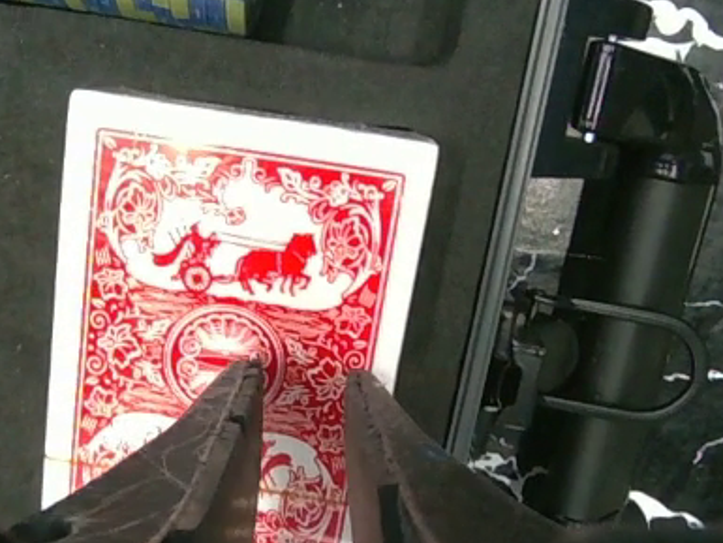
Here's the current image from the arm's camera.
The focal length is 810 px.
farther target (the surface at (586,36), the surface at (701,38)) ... the surface at (701,38)
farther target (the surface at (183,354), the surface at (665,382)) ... the surface at (665,382)
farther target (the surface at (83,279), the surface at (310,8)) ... the surface at (310,8)
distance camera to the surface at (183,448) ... 9.9 cm
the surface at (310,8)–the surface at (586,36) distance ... 5.6 cm
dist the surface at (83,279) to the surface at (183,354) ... 2.3 cm
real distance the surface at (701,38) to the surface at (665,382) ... 9.0 cm
